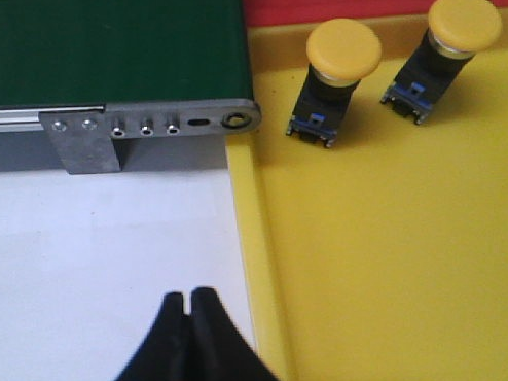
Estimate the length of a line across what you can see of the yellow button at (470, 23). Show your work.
True span ≈ 3.7 cm
Endpoints: (432, 5), (497, 37)
Span in pixels = √((497 - 432)² + (37 - 5)²) = 72 px
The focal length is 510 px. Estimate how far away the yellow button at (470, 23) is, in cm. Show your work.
Depth = focal length · true span / span in pixels = 510 · 3.7 / 72 = 26.2 cm
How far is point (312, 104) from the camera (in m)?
0.294
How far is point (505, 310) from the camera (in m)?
0.283
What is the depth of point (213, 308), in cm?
10.3
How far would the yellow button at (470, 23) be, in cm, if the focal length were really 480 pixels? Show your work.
Depth = focal length · true span / span in pixels = 480 · 3.7 / 72 = 24.7 cm
